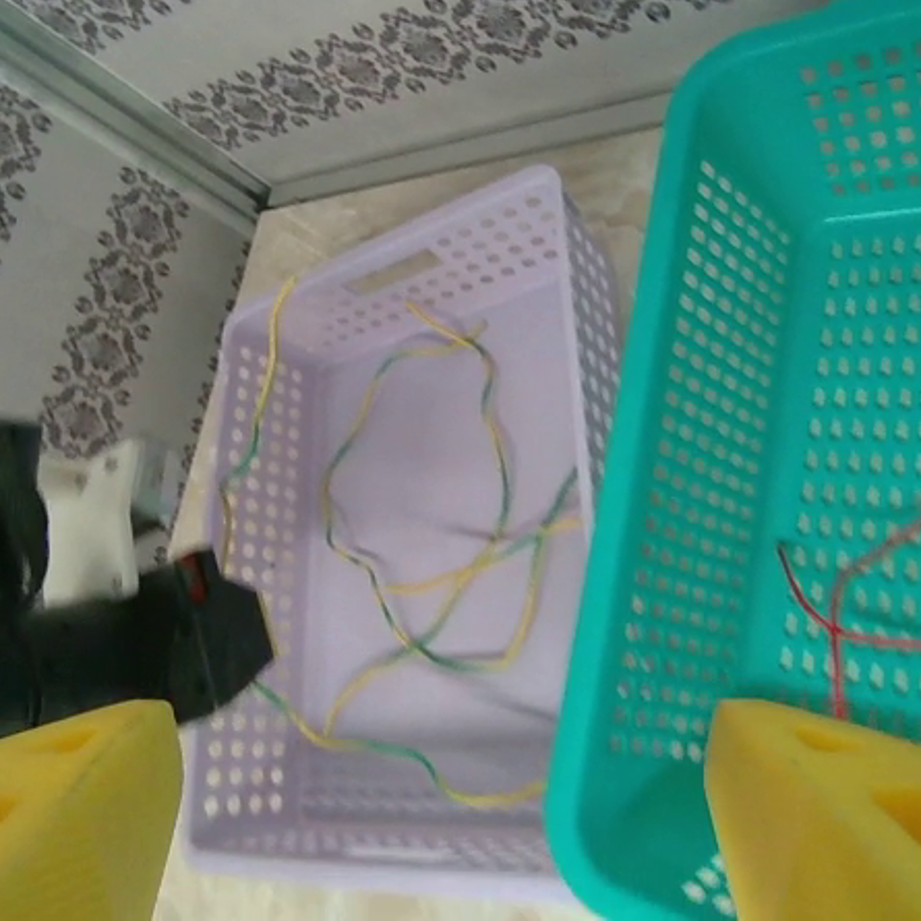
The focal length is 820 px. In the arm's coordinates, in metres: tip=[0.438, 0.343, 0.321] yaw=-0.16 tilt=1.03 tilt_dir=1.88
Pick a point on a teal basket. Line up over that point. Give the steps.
Teal basket: at (708, 342)
Where the gripper would land: (908, 770)
Gap right in the picture ≈ -0.031 m
Gap up in the picture ≈ 0.171 m
Picture right, in the arm's axes = (cos(yaw), sin(yaw)) = (cos(-0.16), sin(-0.16)) = (0.987, -0.159)
Picture up, in the arm's axes = (-sin(yaw), cos(yaw)) = (0.159, 0.987)
Move = gap right × picture right + gap up × picture up = -0.031 × (0.987, -0.159) + 0.171 × (0.159, 0.987) = (-0.003, 0.174) m
New position = tip + move = (0.438, 0.343) + (-0.003, 0.174) = (0.435, 0.517) m
Length of the move = √((-0.003)² + 0.174²) = 0.174 m
Lined up already (within 0.02 m)? 0.174 ≥ 0.02, so no
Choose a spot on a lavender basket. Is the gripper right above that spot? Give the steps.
Lavender basket: at (398, 259)
Where the gripper would land: (908, 770)
Gap right in the picture ≈ -0.199 m
Gap up in the picture ≈ 0.284 m
Picture right, in the arm's axes = (cos(yaw), sin(yaw)) = (cos(-0.16), sin(-0.16)) = (0.987, -0.159)
Picture up, in the arm's axes = (-sin(yaw), cos(yaw)) = (0.159, 0.987)
Move = gap right × picture right + gap up × picture up = -0.199 × (0.987, -0.159) + 0.284 × (0.159, 0.987) = (-0.151, 0.312) m
New position = tip + move = (0.438, 0.343) + (-0.151, 0.312) = (0.287, 0.655) m
Length of the move = √((-0.151)² + 0.312²) = 0.347 m
Lined up (within 0.02 m)? 0.347 ≥ 0.02, so no
